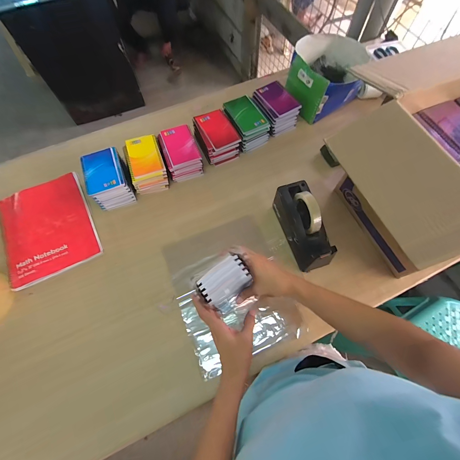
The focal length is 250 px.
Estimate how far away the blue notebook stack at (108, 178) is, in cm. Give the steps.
Opposite edges: (98, 151), (116, 208)
Real size ≈ 16.3 cm
Apparent size = sqrt((116 - 98)^2 + (208 - 151)^2) = 60 px
Distance = focal length * real size / apparent size = 250 * 16.3 / 60 = 67.9 cm
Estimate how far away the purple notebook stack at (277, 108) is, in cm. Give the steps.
Opposite edges: (267, 84), (290, 130)
Real size ≈ 16.1 cm
Apparent size = sqrt((290 - 267)^2 + (130 - 84)^2) = 51 px
Distance = focal length * real size / apparent size = 250 * 16.1 / 51 = 78.9 cm
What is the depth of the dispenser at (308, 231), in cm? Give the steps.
Opposite edges: (285, 184), (321, 267)
Real size ≈ 21.3 cm
Apparent size = sqrt((321 - 285)^2 + (267 - 184)^2) = 90 px
Distance = focal length * real size / apparent size = 250 * 21.3 / 90 = 59.2 cm
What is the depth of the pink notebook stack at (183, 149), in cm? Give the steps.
Opposite edges: (173, 127), (190, 178)
Real size ≈ 15.5 cm
Apparent size = sqrt((190 - 173)^2 + (178 - 127)^2) = 54 px
Distance = focal length * real size / apparent size = 250 * 15.5 / 54 = 71.8 cm
